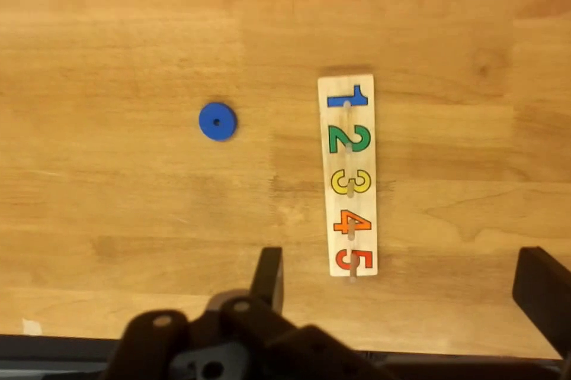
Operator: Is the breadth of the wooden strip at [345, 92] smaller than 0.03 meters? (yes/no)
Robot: no
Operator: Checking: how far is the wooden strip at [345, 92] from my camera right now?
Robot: 0.425 meters
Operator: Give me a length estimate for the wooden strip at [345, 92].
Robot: 0.219 meters
